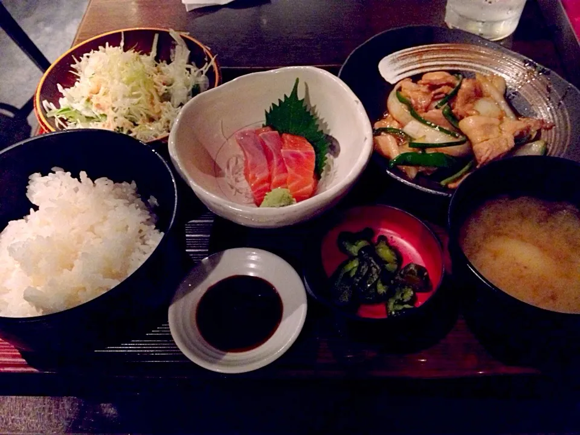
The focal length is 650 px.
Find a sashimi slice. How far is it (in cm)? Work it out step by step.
Pixel: (254, 164)
Endpoints: (246, 130), (261, 203)
Size in pixels = √((261 − 246)² + (203 − 130)²) = 75 px
Physical size ≈ 5.2 cm
Depth = focal length × physical size / size in pixels = 650 × 5.2 / 75 = 45.1 cm
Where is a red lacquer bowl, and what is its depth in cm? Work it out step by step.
Pixel: (113, 40)
Endpoints: (39, 84), (200, 42)
Size in pixels = √((200 − 39)² + (84 − 42)²) = 166 px
Physical size ≈ 13.1 cm
Depth = focal length × physical size / size in pixels = 650 × 13.1 / 166 = 51.3 cm
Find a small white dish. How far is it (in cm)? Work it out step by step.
Pixel: (246, 110)
Endpoints: (172, 159), (370, 124)
Size in pixels = √((370 − 172)² + (159 − 124)²) = 201 px
Physical size ≈ 14.1 cm
Depth = focal length × physical size / size in pixels = 650 × 14.1 / 201 = 45.6 cm
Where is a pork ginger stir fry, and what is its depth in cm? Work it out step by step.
Pixel: (452, 127)
Endpoints: (374, 129), (551, 124)
Size in pixels = √((551 − 374)² + (129 − 124)²) = 177 px
Physical size ≈ 12.3 cm
Depth = focal length × physical size / size in pixels = 650 × 12.3 / 177 = 45.2 cm
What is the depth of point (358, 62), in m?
0.493
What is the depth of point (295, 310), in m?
0.393
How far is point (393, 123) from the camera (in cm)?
46.8
